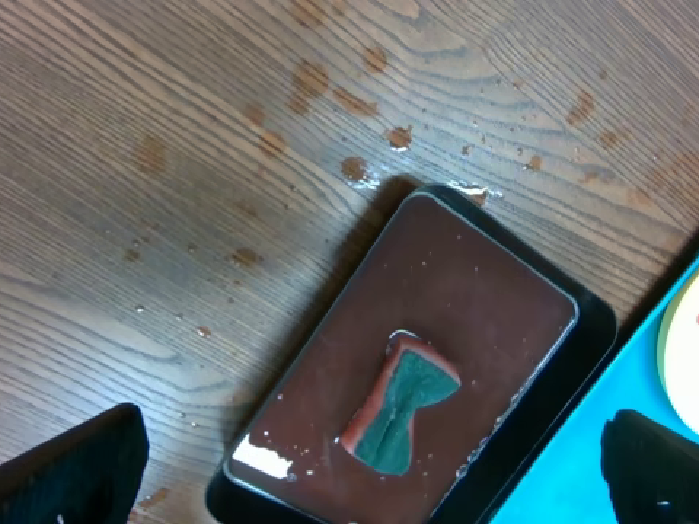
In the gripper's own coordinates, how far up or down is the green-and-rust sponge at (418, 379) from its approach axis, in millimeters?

down by 145 millimeters

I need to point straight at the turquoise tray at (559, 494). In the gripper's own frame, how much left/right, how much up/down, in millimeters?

right by 158 millimeters; down by 283 millimeters

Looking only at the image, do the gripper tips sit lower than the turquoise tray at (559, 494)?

no

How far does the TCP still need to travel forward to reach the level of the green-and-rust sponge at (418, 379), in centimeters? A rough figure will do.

19 centimeters

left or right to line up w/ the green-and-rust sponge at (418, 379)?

right

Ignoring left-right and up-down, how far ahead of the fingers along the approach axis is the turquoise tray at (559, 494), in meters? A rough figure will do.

0.20 meters

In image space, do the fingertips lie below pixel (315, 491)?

no

